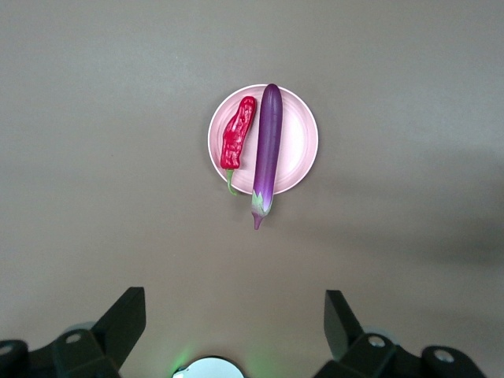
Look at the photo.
[request] Grasp planning: width of the long purple eggplant?
[reply] 1.4 in
[request] Can u tell how long the long purple eggplant is
[reply] 9.3 in
[request] Could you estimate how far the red chili pepper is from the camera?
[reply] 21.2 in
